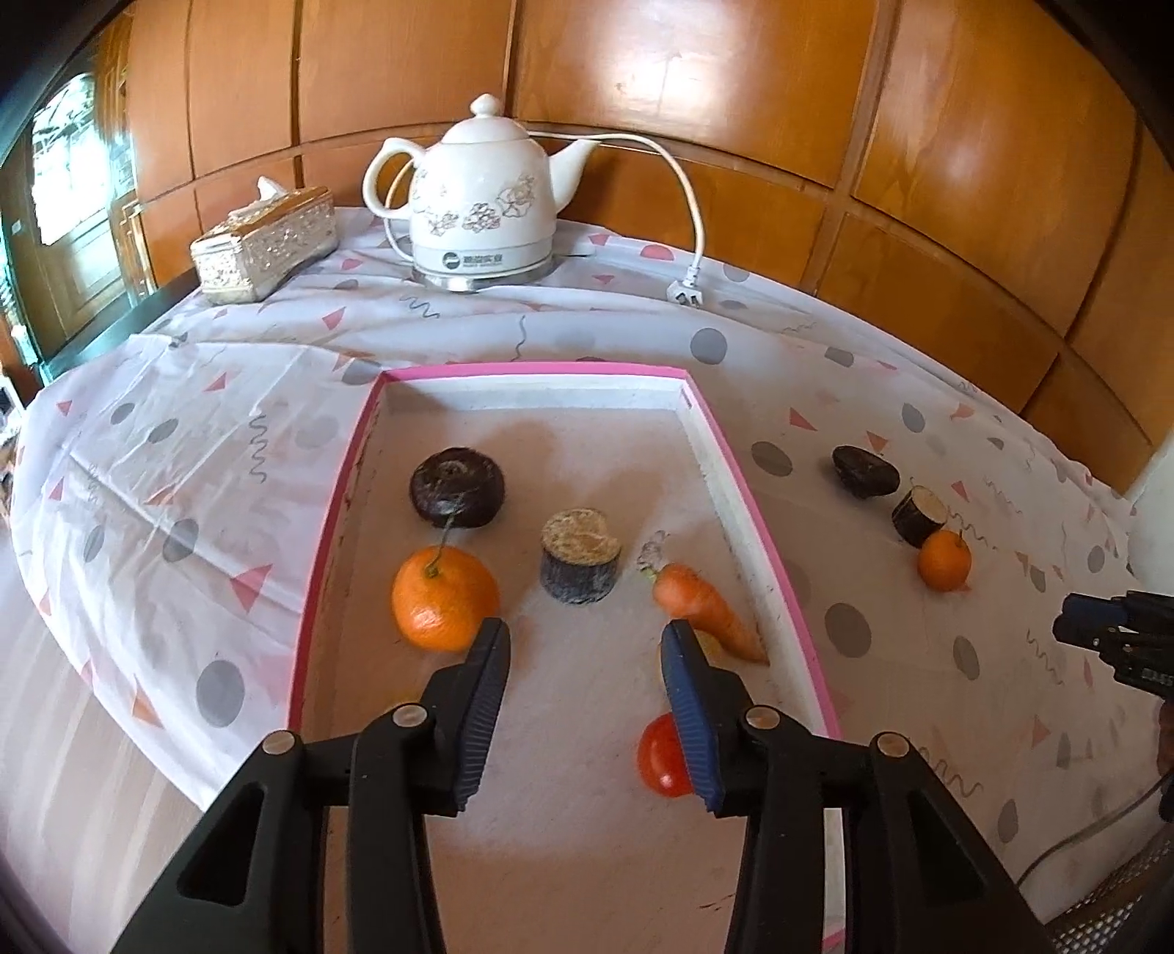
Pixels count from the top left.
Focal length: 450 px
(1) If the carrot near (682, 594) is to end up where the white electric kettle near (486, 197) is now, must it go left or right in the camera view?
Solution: left
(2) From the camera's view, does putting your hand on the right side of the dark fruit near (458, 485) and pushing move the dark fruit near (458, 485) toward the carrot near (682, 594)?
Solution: no
